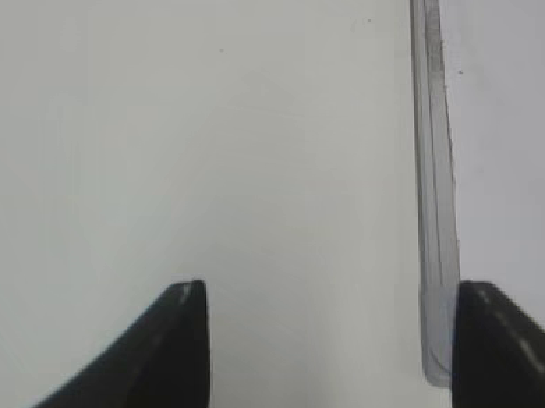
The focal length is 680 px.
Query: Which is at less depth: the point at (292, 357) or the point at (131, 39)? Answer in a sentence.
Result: Of the point at (292, 357) and the point at (131, 39), the one in front from the camera's view is the point at (292, 357).
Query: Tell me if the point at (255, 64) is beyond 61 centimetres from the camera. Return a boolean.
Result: false
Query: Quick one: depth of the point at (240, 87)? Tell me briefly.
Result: The camera depth at the point at (240, 87) is 46.5 centimetres.
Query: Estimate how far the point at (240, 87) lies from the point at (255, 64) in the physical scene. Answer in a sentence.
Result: The distance separating the point at (255, 64) and the point at (240, 87) is roughly 2.3 centimetres.
